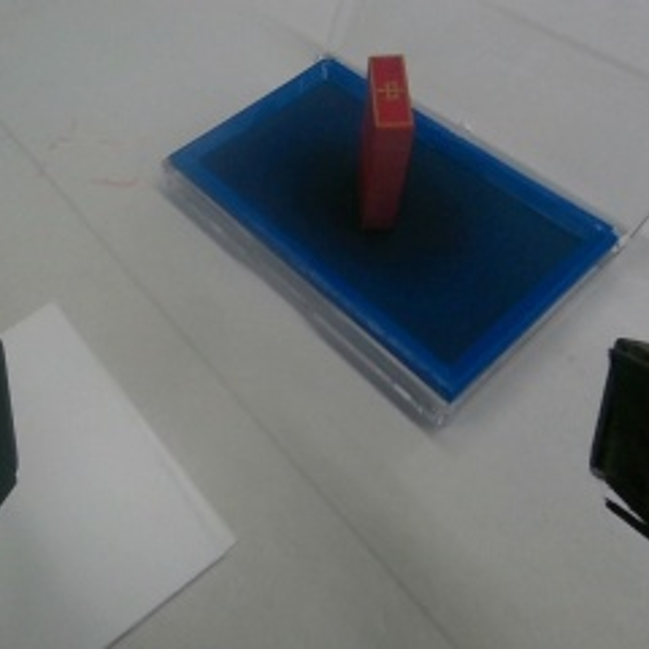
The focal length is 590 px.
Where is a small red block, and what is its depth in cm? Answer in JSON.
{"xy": [385, 139], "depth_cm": 16.1}
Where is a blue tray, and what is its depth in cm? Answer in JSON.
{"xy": [444, 285], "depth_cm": 18.1}
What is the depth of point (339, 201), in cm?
20.2
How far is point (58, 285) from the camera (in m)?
0.213
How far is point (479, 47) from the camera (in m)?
0.263
